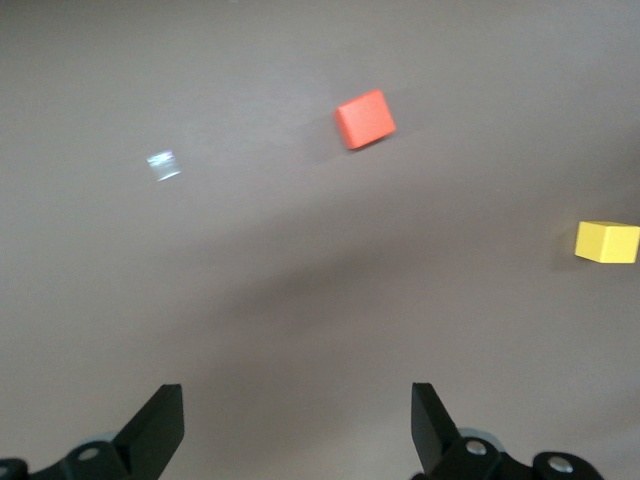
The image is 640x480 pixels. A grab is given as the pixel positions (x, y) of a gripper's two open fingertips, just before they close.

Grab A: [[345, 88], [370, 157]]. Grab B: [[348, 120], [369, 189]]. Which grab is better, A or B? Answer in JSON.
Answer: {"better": "A", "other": "finger_hits_object"}

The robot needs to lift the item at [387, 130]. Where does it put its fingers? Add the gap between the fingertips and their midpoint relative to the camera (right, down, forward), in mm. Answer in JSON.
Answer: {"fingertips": [[332, 141], [390, 101]], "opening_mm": 84, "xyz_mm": [46, -146, 460]}

